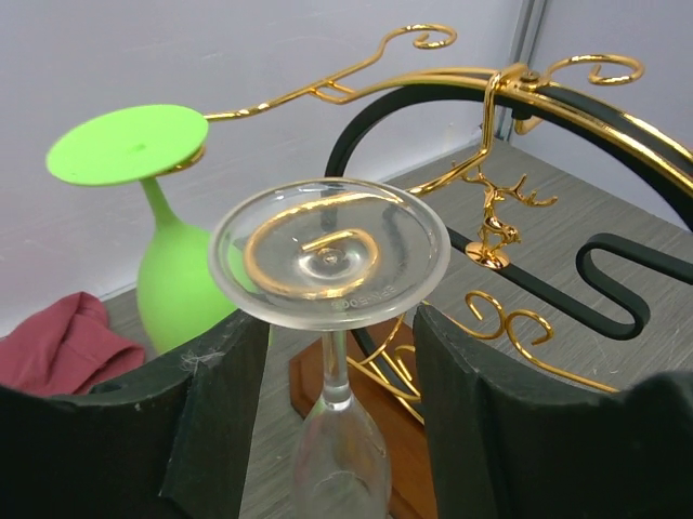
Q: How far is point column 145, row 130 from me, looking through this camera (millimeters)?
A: 215 mm
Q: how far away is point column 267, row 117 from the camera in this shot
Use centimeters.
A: 49.8 cm
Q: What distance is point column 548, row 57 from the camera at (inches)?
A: 26.5 in
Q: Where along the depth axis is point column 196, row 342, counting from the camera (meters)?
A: 0.103 m
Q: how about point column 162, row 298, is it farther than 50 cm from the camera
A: No
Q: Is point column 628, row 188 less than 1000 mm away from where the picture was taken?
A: Yes
